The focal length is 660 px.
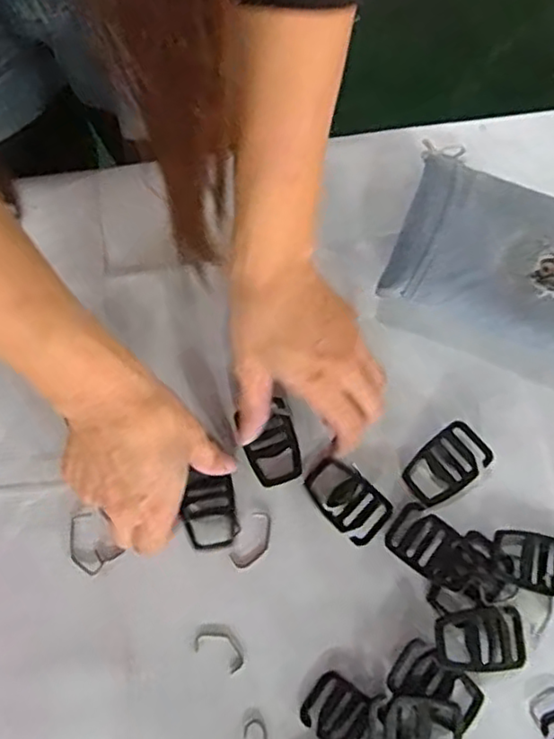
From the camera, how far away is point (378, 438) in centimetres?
44.2

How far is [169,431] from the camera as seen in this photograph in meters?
0.36

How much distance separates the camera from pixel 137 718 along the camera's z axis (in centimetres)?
40.8

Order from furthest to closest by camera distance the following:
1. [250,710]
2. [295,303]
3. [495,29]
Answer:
[495,29]
[250,710]
[295,303]

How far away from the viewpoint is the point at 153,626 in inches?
16.41

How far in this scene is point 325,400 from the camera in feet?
1.28

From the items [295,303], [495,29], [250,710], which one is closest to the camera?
[295,303]

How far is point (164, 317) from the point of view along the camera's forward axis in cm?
46.5

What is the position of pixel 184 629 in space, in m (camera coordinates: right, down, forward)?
(-0.058, 0.161, 0.417)

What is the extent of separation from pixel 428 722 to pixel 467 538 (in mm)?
107

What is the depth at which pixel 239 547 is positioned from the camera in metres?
0.43

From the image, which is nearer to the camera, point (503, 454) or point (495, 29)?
point (503, 454)

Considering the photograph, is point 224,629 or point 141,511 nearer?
point 141,511

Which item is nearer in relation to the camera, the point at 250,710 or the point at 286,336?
the point at 286,336

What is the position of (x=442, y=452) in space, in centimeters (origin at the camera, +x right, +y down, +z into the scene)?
(10.7, 5.3, 44.0)

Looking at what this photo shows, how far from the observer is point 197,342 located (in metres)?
0.46

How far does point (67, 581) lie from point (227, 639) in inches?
4.25

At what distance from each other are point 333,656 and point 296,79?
329mm

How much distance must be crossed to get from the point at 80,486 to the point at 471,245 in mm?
289

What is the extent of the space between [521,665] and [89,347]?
0.31m

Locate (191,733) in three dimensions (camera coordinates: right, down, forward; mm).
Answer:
(-52, 218, 406)

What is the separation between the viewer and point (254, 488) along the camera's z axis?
0.44m

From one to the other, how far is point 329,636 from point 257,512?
8.6 cm
